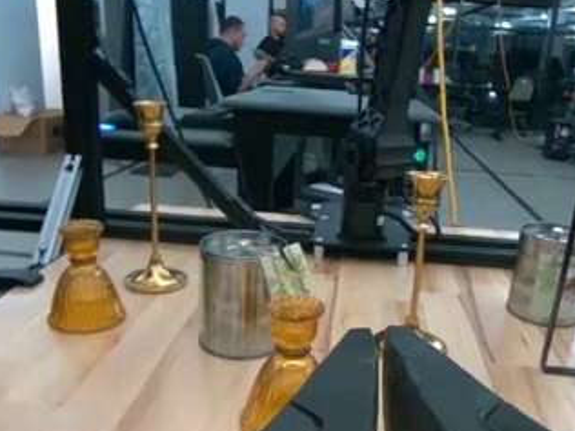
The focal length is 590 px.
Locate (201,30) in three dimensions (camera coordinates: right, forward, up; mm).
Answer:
(-770, 5494, 1669)

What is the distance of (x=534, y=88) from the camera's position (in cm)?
529.3

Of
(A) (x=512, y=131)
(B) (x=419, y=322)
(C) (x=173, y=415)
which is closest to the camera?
(C) (x=173, y=415)

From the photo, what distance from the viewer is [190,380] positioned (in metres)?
0.46

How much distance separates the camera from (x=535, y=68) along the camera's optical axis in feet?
17.22

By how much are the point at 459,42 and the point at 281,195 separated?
4.65m

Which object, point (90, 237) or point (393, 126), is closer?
point (90, 237)

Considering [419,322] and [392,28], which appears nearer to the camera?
[419,322]

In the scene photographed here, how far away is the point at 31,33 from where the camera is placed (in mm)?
5528

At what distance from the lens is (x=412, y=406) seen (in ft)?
0.26

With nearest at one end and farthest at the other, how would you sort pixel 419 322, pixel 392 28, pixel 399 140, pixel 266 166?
pixel 419 322 < pixel 392 28 < pixel 399 140 < pixel 266 166

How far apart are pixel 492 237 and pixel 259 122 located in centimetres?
58.7

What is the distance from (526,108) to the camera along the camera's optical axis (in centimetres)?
534.8

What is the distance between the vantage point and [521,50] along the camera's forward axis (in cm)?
525.4

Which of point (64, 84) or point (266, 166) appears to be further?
point (266, 166)

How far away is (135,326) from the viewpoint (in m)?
0.55

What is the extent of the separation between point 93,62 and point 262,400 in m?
0.51

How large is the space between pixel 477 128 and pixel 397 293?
17.366ft

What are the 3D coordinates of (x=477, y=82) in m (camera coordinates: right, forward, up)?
(1.774, 5.462, 1.232)

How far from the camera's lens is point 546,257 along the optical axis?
0.56 metres

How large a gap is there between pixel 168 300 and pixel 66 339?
11.6 centimetres

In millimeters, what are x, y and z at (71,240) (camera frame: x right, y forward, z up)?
(-189, 531, -23)

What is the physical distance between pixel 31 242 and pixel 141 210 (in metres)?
0.15
